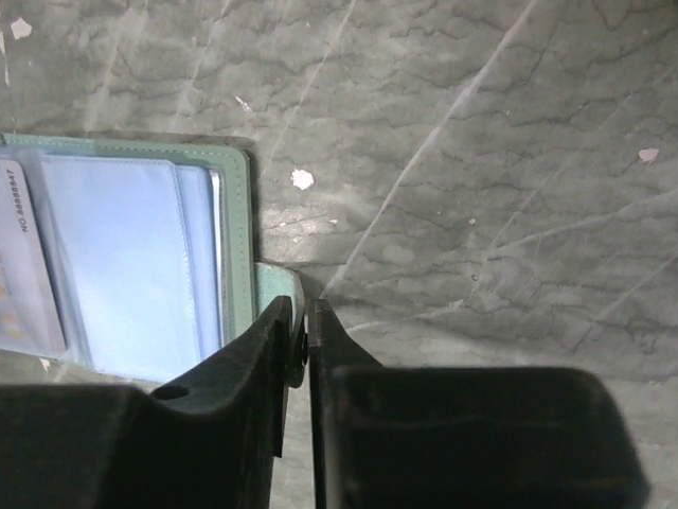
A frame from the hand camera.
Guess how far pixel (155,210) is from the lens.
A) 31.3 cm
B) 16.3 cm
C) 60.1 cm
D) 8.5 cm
B)
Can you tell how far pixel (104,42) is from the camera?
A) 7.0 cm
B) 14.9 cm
B)
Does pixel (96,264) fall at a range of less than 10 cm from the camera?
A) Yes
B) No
B)
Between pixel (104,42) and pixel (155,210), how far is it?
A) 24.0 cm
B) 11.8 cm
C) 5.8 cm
C)
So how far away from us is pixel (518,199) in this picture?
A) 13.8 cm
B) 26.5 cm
A)
